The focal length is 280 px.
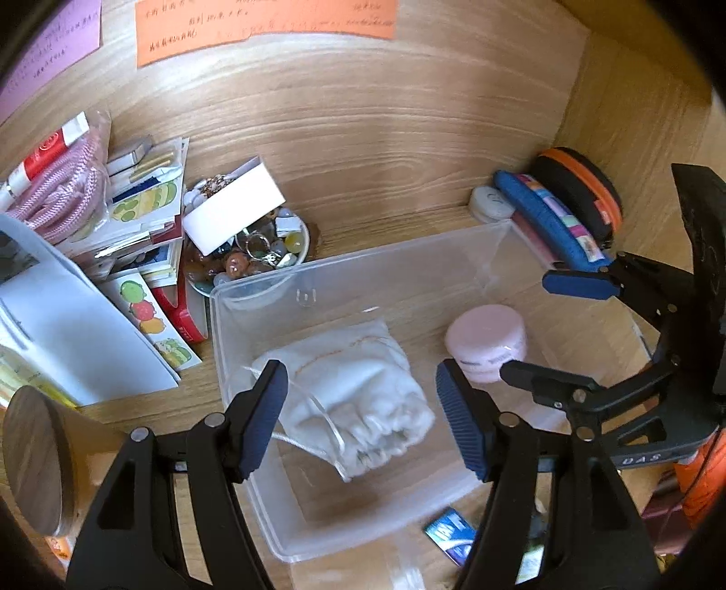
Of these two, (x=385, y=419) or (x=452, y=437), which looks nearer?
(x=385, y=419)

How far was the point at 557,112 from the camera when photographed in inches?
10.96

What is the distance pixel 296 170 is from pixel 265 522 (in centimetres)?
26.6

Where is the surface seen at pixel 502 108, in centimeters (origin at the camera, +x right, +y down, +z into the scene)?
(17.3, -23.0, 25.8)

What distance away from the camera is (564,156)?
27.6cm

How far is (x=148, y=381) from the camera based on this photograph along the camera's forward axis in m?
0.168

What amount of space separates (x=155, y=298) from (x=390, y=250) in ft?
0.531

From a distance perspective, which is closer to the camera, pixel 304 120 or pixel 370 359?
pixel 370 359

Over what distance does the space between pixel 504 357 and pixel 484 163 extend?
0.923ft

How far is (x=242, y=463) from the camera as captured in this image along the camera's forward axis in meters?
0.062

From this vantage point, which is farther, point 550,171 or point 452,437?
point 550,171

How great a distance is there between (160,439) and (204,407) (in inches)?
5.34

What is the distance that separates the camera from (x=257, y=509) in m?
0.090

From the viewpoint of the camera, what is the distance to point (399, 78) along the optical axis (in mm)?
199

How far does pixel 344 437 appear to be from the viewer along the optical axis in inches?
5.53

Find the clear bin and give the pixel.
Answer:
(290, 521)

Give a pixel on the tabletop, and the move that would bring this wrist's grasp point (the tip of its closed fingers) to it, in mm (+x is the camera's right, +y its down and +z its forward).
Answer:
(367, 228), offset (5, -110, 188)

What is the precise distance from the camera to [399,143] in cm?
25.9

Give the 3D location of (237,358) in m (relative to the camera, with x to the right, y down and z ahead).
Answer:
(-0.079, 0.041, 0.159)
